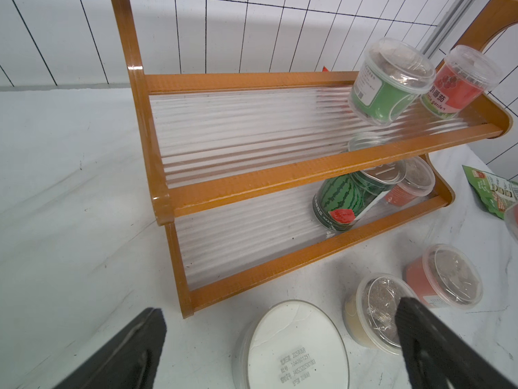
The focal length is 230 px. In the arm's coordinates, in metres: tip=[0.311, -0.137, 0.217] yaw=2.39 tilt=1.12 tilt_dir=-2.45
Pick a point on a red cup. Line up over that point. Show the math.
Red cup: pixel (461, 84)
Spot straight below the gripper: (218, 346)
Error right in the image ≈ 0.247 m
Error up in the image ≈ 0.244 m
Image right, in the arm's axes = (cos(yaw), sin(yaw)) = (cos(2.39), sin(2.39)) = (-0.731, 0.683)
Image up, in the arm's axes = (-sin(yaw), cos(yaw)) = (-0.683, -0.731)
Move = error right × image right + error up × image up = 0.247 × (-0.731, 0.683) + 0.244 × (-0.683, -0.731) = (-0.347, -0.010) m
New position = tip + move = (0.311, -0.137) + (-0.347, -0.010) = (-0.036, -0.147) m
Length of the move = √((-0.347)² + (-0.010)²) = 0.347 m
Already lined up (within 0.02 m)? 0.347 ≥ 0.02, so no
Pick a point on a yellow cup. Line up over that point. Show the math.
Yellow cup: pixel (376, 315)
Spot straight below the gripper: (218, 346)
Error right in the image ≈ 0.162 m
Error up in the image ≈ 0.026 m
Image right, in the arm's axes = (cos(yaw), sin(yaw)) = (cos(2.39), sin(2.39)) = (-0.731, 0.683)
Image up, in the arm's axes = (-sin(yaw), cos(yaw)) = (-0.683, -0.731)
Move = error right × image right + error up × image up = 0.162 × (-0.731, 0.683) + 0.026 × (-0.683, -0.731) = (-0.136, 0.092) m
New position = tip + move = (0.311, -0.137) + (-0.136, 0.092) = (0.175, -0.045) m
Length of the move = √((-0.136)² + 0.092²) = 0.164 m
Already lined up (within 0.02 m)? 0.164 ≥ 0.02, so no
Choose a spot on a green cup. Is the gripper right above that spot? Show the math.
Green cup: pixel (389, 80)
Spot straight below the gripper: (218, 346)
Error right in the image ≈ 0.119 m
Error up in the image ≈ 0.189 m
Image right, in the arm's axes = (cos(yaw), sin(yaw)) = (cos(2.39), sin(2.39)) = (-0.731, 0.683)
Image up, in the arm's axes = (-sin(yaw), cos(yaw)) = (-0.683, -0.731)
Move = error right × image right + error up × image up = 0.119 × (-0.731, 0.683) + 0.189 × (-0.683, -0.731) = (-0.216, -0.057) m
New position = tip + move = (0.311, -0.137) + (-0.216, -0.057) = (0.095, -0.194) m
Length of the move = √((-0.216)² + (-0.057)²) = 0.223 m
Lined up (within 0.02 m)? 0.223 ≥ 0.02, so no
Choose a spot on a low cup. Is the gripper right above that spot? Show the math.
Low cup: pixel (414, 187)
Spot straight below the gripper: (218, 346)
Error right in the image ≈ 0.260 m
Error up in the image ≈ 0.184 m
Image right, in the arm's axes = (cos(yaw), sin(yaw)) = (cos(2.39), sin(2.39)) = (-0.731, 0.683)
Image up, in the arm's axes = (-sin(yaw), cos(yaw)) = (-0.683, -0.731)
Move = error right × image right + error up × image up = 0.260 × (-0.731, 0.683) + 0.184 × (-0.683, -0.731) = (-0.316, 0.043) m
New position = tip + move = (0.311, -0.137) + (-0.316, 0.043) = (-0.005, -0.094) m
Length of the move = √((-0.316)² + 0.043²) = 0.319 m
Lined up (within 0.02 m)? 0.319 ≥ 0.02, so no
